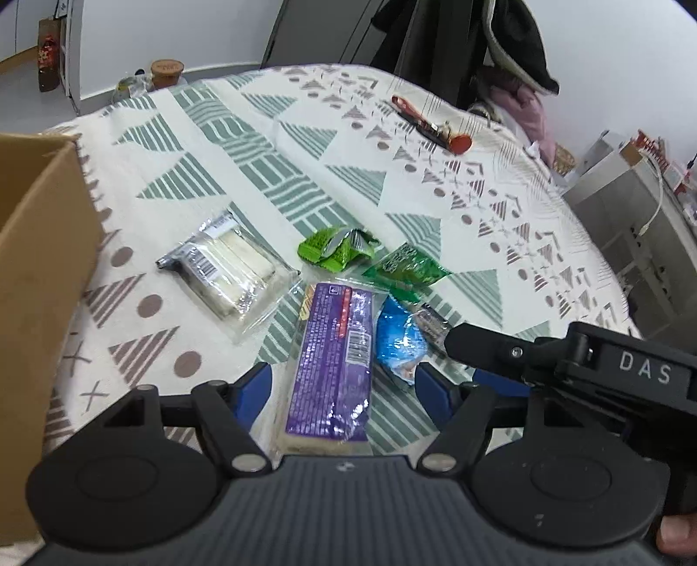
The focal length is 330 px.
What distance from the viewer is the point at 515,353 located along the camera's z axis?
10.8 cm

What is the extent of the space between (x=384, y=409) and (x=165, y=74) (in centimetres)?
129.0

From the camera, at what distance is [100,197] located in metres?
0.203

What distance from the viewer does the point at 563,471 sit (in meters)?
0.048

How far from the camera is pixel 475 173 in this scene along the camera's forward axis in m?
0.447

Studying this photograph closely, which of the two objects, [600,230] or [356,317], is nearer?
[356,317]

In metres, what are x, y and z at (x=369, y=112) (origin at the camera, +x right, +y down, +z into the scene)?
(0.037, -0.262, 0.426)

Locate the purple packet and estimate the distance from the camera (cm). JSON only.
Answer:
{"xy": [333, 348], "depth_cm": 18.5}

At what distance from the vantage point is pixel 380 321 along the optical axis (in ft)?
0.691

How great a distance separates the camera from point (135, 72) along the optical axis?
2.809 ft

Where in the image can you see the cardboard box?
(39, 278)

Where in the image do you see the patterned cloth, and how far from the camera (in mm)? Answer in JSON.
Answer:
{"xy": [270, 143], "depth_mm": 312}

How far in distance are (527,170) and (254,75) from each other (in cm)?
49.4

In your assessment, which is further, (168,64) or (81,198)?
(168,64)

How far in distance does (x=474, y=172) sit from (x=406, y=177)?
0.538 ft

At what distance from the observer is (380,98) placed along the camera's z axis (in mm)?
477

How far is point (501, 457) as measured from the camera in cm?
5.7

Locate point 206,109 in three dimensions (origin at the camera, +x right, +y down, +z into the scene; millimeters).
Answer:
(-159, -210, 309)

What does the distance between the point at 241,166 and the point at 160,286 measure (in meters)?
0.148

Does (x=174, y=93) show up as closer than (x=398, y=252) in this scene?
No
